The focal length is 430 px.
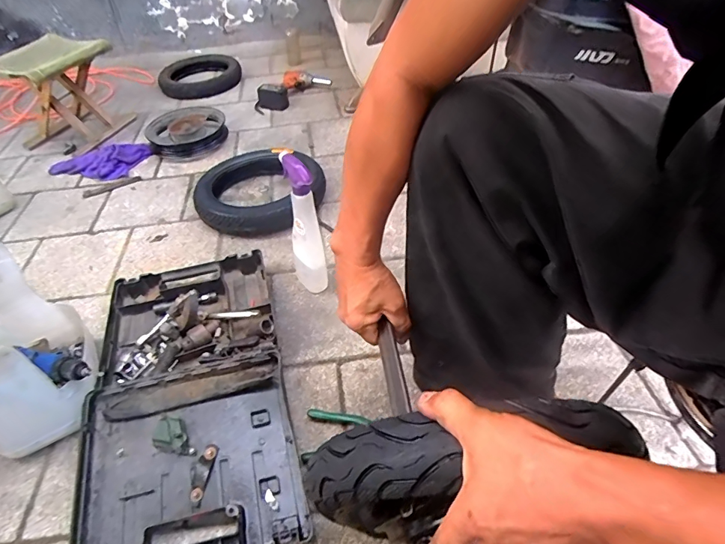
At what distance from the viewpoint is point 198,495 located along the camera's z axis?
60.2 cm

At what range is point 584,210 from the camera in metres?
0.393

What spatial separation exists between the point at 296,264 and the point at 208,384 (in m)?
0.341

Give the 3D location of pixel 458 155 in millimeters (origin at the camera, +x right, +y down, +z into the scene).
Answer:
(85, -106, 399)

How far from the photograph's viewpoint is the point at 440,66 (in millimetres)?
377

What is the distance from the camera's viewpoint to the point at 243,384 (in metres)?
0.696

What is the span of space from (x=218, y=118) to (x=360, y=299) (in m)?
1.165

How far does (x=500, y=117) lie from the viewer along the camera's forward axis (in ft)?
1.267

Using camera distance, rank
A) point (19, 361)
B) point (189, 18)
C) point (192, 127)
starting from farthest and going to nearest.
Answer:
1. point (189, 18)
2. point (192, 127)
3. point (19, 361)

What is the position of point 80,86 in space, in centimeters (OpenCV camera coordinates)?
(-96.9, -63.7, 137.5)

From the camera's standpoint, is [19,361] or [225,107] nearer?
[19,361]

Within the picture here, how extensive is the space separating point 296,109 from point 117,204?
28.65 inches

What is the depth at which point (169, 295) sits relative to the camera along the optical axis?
33.86 inches

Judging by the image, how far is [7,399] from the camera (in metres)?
0.566

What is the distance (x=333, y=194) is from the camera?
117.3 cm

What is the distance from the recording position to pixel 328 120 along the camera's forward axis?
1.497 metres

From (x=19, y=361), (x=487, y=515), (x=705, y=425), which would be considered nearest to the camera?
(x=487, y=515)

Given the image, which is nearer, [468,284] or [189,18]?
[468,284]

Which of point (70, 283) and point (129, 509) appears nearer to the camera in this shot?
point (129, 509)

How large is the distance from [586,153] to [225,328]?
2.166 ft

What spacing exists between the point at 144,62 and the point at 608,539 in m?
2.244

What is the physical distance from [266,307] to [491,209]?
1.811 feet

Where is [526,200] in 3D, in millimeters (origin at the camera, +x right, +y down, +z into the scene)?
(145, -64, 401)
